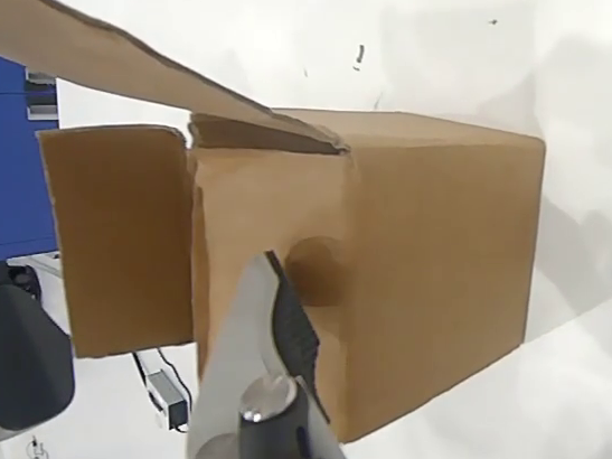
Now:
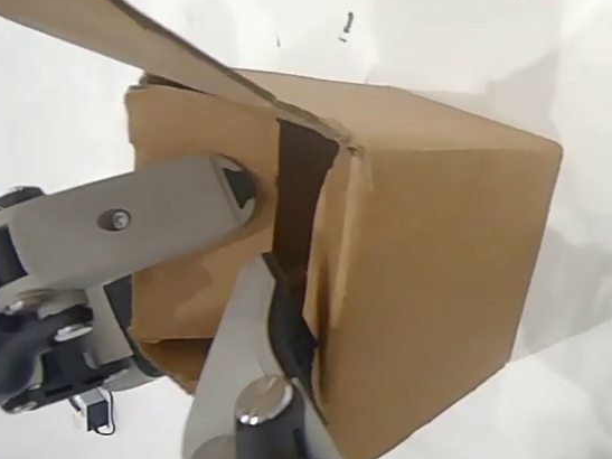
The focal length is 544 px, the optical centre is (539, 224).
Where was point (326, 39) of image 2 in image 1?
[342, 69]
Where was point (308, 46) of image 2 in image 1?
[327, 76]
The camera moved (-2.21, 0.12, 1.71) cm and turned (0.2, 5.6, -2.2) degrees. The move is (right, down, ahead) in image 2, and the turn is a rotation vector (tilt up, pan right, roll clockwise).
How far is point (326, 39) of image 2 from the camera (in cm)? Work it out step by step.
In image 1: (342, 69)
Lens distortion: too large to triangulate
Estimated depth: about 20.8 cm
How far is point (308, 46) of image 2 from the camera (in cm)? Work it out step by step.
In image 1: (327, 76)
Lens distortion: too large to triangulate
Estimated depth: about 21.3 cm
